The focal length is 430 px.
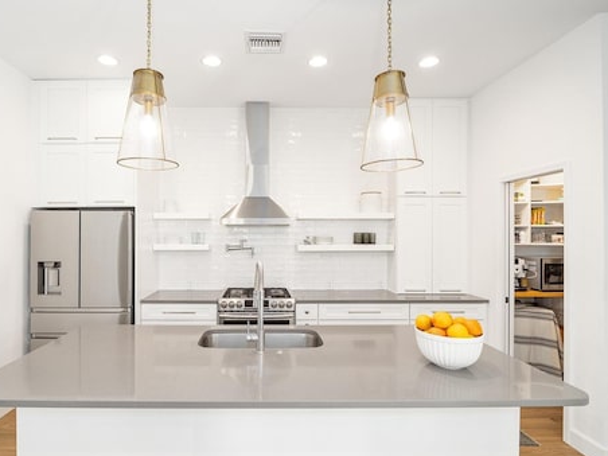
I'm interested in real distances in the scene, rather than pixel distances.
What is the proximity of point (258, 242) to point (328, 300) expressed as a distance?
108 centimetres

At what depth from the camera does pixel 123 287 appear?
144 inches

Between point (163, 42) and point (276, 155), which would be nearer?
point (163, 42)

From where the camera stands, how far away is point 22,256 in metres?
3.54

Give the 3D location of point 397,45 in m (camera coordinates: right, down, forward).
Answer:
(0.68, -1.35, 3.29)

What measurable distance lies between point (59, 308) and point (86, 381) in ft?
7.70

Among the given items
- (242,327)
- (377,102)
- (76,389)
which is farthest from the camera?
(242,327)

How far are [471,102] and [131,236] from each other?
360 centimetres

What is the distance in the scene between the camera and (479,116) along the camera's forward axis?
442cm

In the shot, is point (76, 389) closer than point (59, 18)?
Yes

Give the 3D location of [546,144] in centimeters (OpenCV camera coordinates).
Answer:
(181, -63, 345)

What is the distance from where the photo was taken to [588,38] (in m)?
3.06

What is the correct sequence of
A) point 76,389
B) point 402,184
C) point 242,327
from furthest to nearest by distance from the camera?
point 402,184 → point 242,327 → point 76,389

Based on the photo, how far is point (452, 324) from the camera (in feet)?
6.18

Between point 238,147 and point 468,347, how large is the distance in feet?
11.4

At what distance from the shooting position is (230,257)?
15.3 ft

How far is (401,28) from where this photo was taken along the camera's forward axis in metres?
3.05

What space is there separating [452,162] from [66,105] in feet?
12.4

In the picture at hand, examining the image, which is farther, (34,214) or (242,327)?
(34,214)

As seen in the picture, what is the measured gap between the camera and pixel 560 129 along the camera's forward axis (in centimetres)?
331

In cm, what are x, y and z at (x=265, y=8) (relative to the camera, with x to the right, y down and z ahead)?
(-25, -138, 271)

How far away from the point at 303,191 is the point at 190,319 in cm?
185

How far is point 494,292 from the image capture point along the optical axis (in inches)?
163
